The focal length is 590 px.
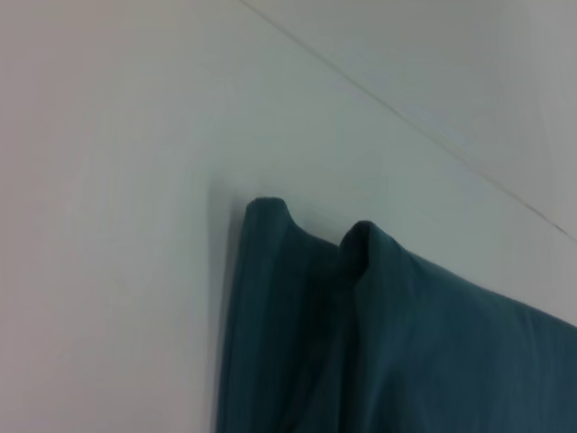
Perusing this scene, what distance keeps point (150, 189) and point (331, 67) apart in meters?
0.161

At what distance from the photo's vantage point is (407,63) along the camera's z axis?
15.92 inches

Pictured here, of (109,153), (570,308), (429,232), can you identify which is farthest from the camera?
(570,308)

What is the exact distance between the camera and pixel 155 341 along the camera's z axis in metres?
0.194

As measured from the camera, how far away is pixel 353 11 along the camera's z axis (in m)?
0.389

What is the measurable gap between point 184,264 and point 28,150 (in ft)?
0.213

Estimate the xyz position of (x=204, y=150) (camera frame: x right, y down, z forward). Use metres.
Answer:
(-0.035, -0.028, 0.247)

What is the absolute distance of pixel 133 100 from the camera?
0.771 ft

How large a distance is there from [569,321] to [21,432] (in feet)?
1.102

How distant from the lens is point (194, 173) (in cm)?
23.8

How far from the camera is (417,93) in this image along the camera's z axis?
0.394m

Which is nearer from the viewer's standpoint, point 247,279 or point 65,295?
point 65,295

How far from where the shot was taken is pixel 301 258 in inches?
9.78

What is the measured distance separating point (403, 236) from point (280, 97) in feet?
0.314

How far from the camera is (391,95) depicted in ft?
1.215

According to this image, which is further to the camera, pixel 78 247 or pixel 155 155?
pixel 155 155

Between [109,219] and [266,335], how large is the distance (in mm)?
71

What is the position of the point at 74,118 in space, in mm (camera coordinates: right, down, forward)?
(-77, -35, 213)

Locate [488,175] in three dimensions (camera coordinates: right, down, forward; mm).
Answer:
(135, -28, 406)

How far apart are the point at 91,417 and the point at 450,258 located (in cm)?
21.7

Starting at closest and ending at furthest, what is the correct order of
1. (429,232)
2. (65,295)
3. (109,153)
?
(65,295)
(109,153)
(429,232)

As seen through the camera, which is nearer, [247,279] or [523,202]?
[247,279]

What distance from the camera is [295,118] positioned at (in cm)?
29.8
